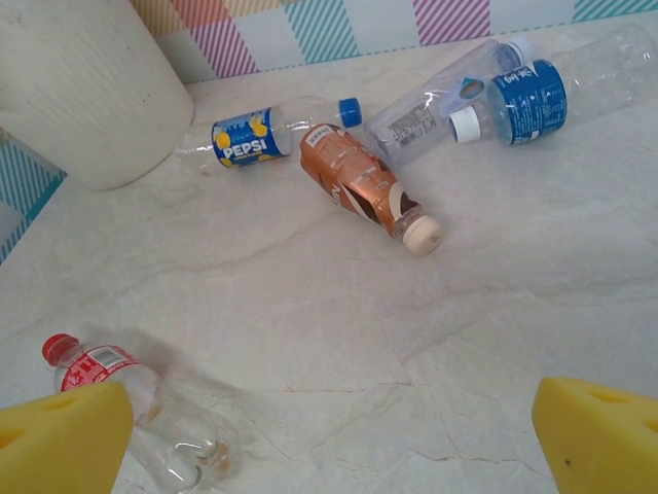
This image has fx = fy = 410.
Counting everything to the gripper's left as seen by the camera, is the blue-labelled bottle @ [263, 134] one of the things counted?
yes
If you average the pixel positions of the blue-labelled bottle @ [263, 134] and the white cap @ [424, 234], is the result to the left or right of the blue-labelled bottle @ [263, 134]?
right
